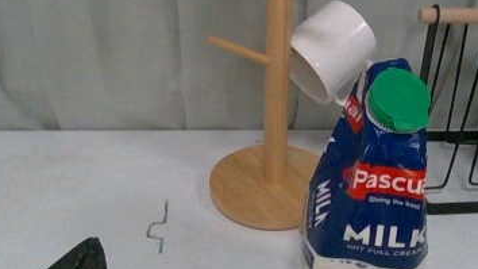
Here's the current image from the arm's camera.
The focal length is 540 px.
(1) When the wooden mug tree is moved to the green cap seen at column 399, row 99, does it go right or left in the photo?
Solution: right
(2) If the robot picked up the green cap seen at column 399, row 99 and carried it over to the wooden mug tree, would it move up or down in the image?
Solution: down
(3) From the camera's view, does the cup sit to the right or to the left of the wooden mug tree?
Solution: right
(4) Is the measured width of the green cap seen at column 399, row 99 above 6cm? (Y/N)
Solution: N
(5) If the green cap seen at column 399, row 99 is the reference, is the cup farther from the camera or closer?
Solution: farther
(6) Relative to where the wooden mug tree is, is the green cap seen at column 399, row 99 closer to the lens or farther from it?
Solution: closer
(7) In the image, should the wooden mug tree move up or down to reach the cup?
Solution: up
